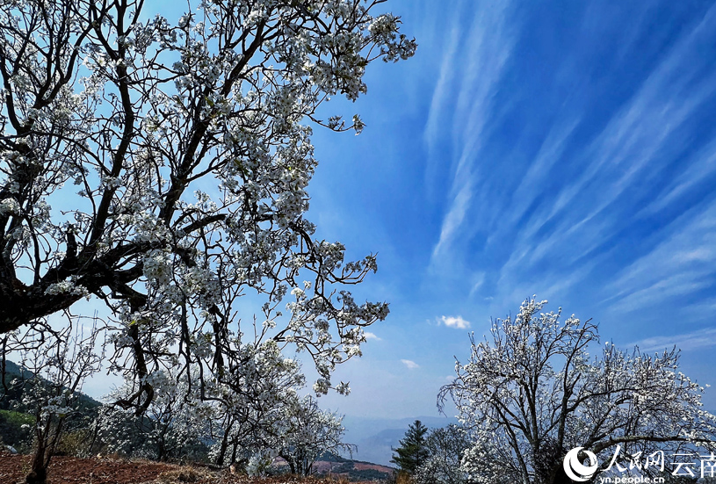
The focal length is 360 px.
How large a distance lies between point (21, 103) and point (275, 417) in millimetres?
5168

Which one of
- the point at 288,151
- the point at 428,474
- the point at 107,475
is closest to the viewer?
the point at 288,151

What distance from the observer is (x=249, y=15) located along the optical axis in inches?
139

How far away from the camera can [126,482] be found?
308 inches

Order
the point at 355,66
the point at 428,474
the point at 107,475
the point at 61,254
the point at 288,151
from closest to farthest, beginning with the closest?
the point at 355,66
the point at 288,151
the point at 61,254
the point at 107,475
the point at 428,474

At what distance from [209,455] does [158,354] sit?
2108cm

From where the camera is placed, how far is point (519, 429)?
32.9 ft

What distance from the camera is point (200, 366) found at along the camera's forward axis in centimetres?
278

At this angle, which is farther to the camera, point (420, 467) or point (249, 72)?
point (420, 467)

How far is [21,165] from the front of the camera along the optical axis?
4287 mm

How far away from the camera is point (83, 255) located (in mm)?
3951

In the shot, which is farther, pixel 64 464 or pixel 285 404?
pixel 64 464

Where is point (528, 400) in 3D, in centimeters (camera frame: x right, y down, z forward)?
(482, 447, 1002)

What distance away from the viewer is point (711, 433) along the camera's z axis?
8099mm

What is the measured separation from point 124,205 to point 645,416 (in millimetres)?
11976

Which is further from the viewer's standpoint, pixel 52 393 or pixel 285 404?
pixel 52 393

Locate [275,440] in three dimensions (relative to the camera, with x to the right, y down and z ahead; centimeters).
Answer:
(-78, 187, 336)

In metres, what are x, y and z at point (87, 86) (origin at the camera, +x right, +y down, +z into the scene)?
(-4.08, -2.35, 5.40)

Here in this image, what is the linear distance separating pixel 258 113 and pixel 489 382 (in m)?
9.93

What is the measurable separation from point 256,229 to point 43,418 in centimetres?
884

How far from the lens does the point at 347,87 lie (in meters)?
3.18

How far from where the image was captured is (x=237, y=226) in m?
3.13

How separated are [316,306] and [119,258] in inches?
85.9
